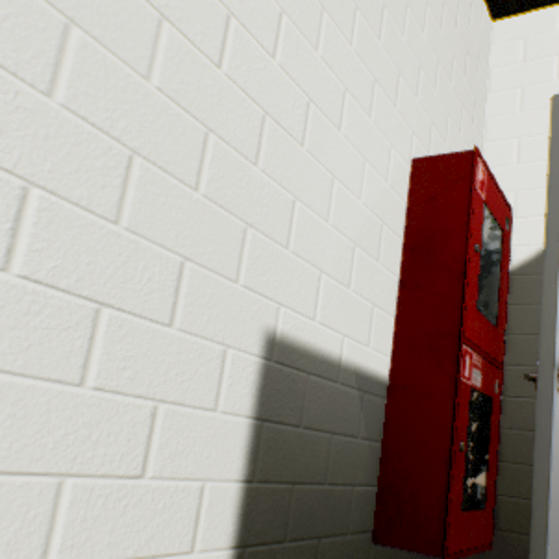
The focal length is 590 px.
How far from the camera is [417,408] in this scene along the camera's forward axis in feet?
7.27

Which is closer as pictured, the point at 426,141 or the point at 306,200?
the point at 306,200

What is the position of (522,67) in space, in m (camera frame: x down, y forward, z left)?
(-1.25, 3.53, -1.47)

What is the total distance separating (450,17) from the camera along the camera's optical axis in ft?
10.1

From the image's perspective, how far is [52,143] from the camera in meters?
1.14

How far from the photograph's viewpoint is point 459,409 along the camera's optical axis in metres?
2.16

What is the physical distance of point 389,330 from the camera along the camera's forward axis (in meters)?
2.34

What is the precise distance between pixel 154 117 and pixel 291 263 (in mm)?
611

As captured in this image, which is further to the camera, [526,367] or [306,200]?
[526,367]

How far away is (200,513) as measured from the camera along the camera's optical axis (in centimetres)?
141

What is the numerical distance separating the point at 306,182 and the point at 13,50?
37.4 inches

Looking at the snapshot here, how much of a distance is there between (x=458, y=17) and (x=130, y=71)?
2.45m

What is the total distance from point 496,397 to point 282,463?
1339 mm

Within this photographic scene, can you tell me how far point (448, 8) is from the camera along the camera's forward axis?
3.05 meters

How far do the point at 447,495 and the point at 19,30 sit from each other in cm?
186

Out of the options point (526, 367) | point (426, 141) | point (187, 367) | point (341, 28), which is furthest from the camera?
point (526, 367)

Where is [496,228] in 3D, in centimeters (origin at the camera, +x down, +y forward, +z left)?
(-23, 267, -101)

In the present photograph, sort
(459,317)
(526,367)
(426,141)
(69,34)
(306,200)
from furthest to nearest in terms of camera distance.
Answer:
(526,367)
(426,141)
(459,317)
(306,200)
(69,34)

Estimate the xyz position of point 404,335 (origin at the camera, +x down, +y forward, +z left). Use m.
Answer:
(0.23, 2.34, -0.51)

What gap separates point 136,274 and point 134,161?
239mm

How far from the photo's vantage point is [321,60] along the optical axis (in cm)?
196

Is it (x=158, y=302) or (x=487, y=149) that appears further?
(x=487, y=149)

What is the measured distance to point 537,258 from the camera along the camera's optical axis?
10.2 feet
